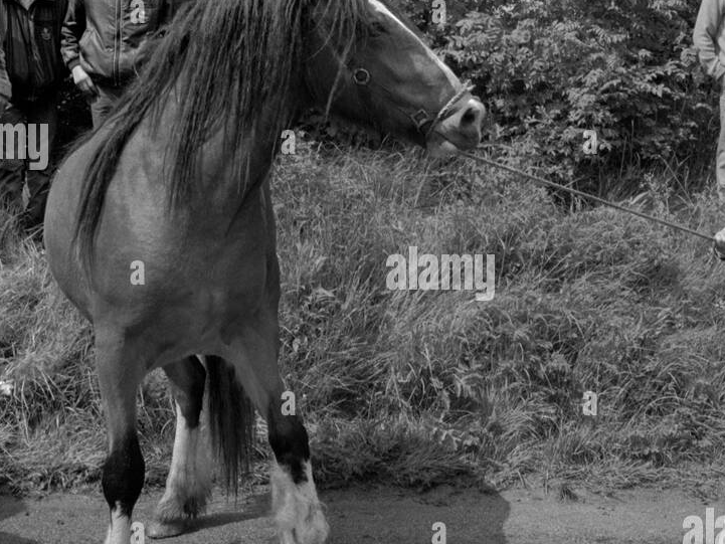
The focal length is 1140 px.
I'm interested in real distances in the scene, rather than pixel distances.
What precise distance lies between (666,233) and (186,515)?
4.50 meters

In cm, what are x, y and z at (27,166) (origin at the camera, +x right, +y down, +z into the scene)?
(-255, -80, 896)

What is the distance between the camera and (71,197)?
5413mm

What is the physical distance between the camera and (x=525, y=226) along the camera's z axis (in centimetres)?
839

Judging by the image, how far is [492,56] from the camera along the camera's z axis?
9549mm

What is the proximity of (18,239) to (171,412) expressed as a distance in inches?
83.7

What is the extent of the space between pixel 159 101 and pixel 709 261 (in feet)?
16.1

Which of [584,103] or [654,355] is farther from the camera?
[584,103]

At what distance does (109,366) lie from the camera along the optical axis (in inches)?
195

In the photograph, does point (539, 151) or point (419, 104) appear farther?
point (539, 151)

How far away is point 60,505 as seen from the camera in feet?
20.8

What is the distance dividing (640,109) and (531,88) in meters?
0.94

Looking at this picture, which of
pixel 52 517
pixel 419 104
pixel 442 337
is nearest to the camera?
pixel 419 104

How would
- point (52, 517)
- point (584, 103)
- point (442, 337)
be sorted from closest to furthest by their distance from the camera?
point (52, 517) → point (442, 337) → point (584, 103)

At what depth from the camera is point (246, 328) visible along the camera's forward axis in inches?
200

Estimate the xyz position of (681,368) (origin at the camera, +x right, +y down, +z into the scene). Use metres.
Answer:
(2.13, 0.64, 7.47)

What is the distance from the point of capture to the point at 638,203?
30.5ft

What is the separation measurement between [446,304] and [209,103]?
330 centimetres

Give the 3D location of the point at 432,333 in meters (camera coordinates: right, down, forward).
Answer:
(0.46, 0.40, 7.44)

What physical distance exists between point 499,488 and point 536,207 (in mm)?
2641

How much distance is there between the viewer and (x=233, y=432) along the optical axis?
19.6 feet

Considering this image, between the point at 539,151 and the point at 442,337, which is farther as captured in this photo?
the point at 539,151

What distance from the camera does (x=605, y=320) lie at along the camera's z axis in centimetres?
767
